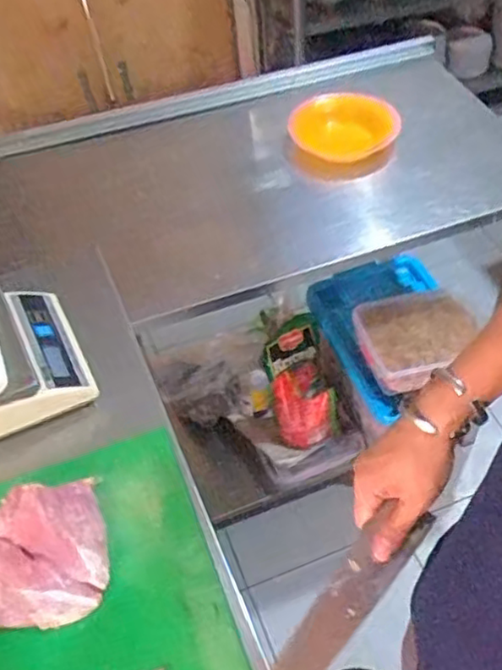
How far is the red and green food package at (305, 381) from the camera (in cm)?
148.1
